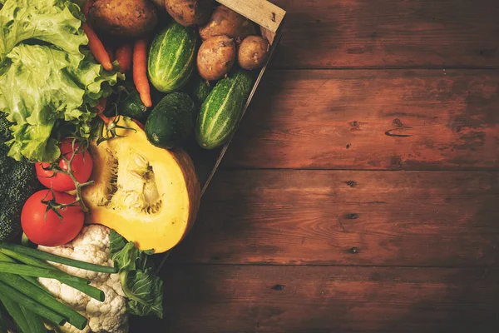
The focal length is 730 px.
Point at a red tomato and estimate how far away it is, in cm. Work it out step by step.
Position in the image: (52, 221)
Endpoints: (21, 215), (82, 225)
Apparent size = sqrt((82 - 21)**2 + (225 - 215)**2) = 62 px
Physical size ~ 7.0 cm
Depth = focal length * physical size / apparent size = 730 * 7.0 / 62 = 82.4 cm
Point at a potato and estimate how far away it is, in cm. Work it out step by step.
Position in the image: (227, 24)
Endpoints: (200, 27), (255, 27)
Apparent size = 255 - 200 = 55 px
Physical size ~ 6.3 cm
Depth = focal length * physical size / apparent size = 730 * 6.3 / 55 = 83.6 cm
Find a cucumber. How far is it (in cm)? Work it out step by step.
Position in the image: (223, 109)
Endpoints: (202, 146), (244, 71)
Apparent size = sqrt((244 - 202)**2 + (146 - 71)**2) = 86 px
Physical size ~ 10.0 cm
Depth = focal length * physical size / apparent size = 730 * 10.0 / 86 = 84.9 cm
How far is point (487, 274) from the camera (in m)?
0.972
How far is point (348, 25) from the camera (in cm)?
93.9
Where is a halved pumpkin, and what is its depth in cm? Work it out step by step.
Position in the image: (142, 189)
Endpoints: (104, 141), (180, 239)
Apparent size = sqrt((180 - 104)**2 + (239 - 141)**2) = 124 px
Physical size ~ 14.2 cm
Depth = focal length * physical size / apparent size = 730 * 14.2 / 124 = 83.6 cm
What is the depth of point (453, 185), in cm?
95.8
